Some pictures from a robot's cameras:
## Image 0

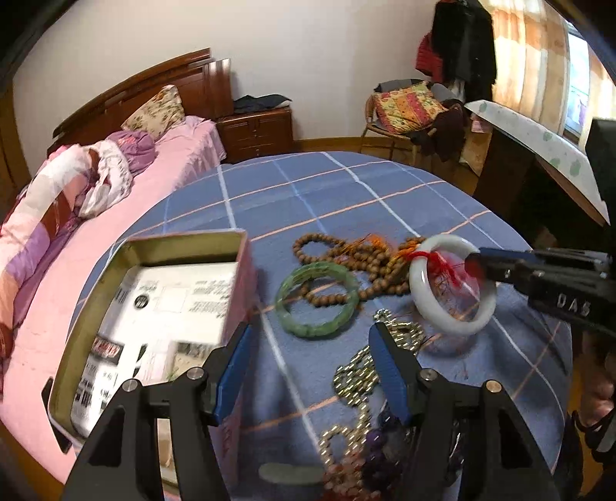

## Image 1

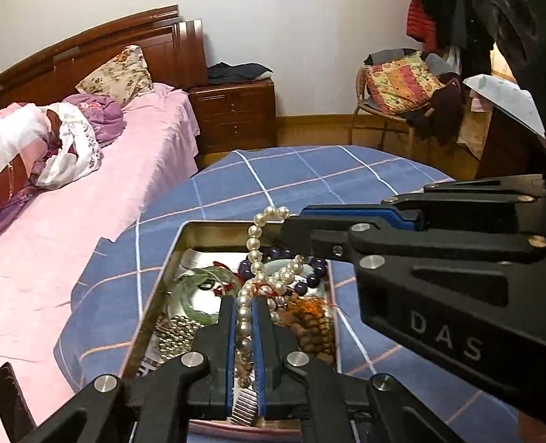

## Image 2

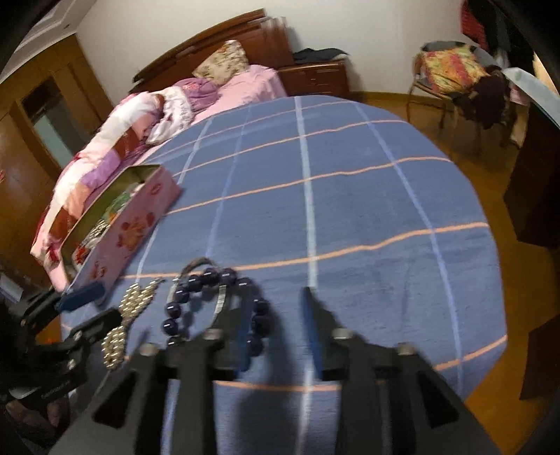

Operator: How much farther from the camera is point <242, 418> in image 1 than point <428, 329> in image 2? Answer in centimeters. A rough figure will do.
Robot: 7
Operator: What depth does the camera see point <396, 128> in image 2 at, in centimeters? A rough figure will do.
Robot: 21
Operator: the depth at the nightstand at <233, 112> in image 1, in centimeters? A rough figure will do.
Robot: 167
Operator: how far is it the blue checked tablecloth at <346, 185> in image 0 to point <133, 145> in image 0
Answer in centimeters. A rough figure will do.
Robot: 112
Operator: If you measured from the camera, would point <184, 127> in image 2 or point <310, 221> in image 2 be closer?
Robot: point <310, 221> in image 2
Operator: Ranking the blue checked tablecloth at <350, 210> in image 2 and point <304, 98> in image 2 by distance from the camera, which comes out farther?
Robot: point <304, 98> in image 2
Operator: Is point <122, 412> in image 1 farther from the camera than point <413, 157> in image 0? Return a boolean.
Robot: False
